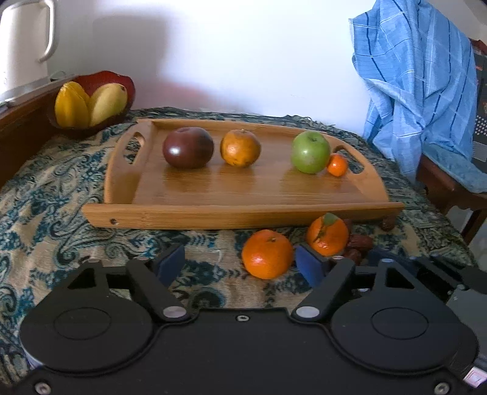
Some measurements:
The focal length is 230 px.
<question>Tallying items from right to left across the image, does the tangerine @ <268, 252> get tallied before the dark purple fruit @ <186, 147>?</question>
<answer>yes</answer>
<question>Which way in the image should the dark purple fruit @ <186, 147> be dragged so it ends up nearer the tangerine @ <268, 252>, right or left?</question>
<answer>right</answer>
<question>Compared with the dark purple fruit @ <186, 147>, does the tangerine @ <268, 252> have more room between it and the photo's bottom edge?</question>
<answer>no</answer>
<question>Cropping away the upper part of the picture bit by bit, which of the tangerine @ <268, 252> or the dark purple fruit @ <186, 147> is the last to remain?</question>
<answer>the tangerine</answer>
<question>Which side of the wooden tray @ <148, 194> do I nudge, left or right, so it ends up closer to the middle of the image?</question>
<answer>left</answer>
